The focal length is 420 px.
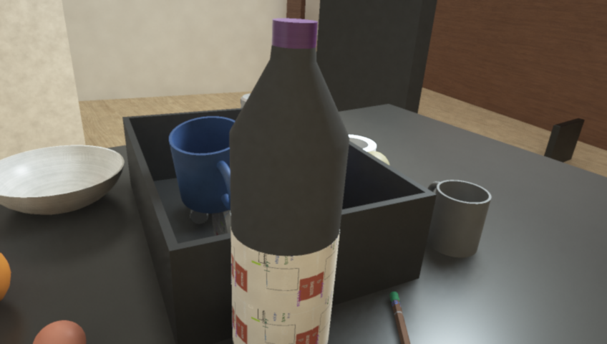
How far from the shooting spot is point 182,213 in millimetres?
642

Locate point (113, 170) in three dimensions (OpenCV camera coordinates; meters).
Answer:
(-0.317, -0.003, 0.703)

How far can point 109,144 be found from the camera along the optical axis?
8.667 feet

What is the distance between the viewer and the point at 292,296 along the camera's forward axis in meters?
0.318

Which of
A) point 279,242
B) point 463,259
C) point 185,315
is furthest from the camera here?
point 463,259

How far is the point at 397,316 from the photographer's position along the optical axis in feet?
1.507

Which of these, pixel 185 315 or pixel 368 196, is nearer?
pixel 185 315

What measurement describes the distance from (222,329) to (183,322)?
4.3 centimetres

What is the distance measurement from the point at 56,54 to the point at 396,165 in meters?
2.129

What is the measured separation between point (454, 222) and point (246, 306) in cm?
34.1

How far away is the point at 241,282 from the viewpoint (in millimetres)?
329

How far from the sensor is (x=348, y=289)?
1.583 ft

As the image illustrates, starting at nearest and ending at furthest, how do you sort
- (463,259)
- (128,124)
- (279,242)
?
1. (279,242)
2. (463,259)
3. (128,124)

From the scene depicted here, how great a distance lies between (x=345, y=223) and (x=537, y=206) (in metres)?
0.472

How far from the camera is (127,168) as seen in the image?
2.573 ft

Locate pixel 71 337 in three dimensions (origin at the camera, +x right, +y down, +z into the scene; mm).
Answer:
(-206, 147, 374)

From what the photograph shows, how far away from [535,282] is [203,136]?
0.462m

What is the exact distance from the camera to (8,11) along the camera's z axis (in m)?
2.061

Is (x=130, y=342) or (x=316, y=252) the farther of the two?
(x=130, y=342)

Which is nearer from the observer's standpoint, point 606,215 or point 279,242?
point 279,242

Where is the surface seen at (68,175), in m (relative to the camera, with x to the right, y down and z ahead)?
(-0.399, 0.007, 0.715)

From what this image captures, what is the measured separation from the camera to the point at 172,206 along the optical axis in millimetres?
662

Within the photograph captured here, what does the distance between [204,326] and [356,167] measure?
0.312 metres
